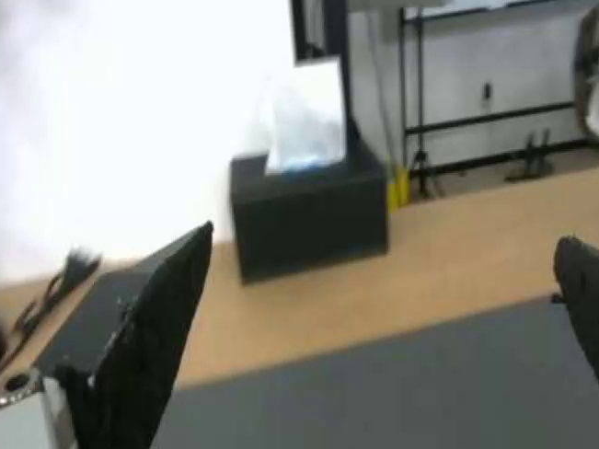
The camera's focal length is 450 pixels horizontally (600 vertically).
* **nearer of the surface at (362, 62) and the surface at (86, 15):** The surface at (86, 15).
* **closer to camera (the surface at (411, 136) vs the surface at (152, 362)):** The surface at (152, 362).
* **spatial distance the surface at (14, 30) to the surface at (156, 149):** 191 mm.
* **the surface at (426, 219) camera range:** 672 mm.
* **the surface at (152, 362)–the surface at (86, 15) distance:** 591 mm.
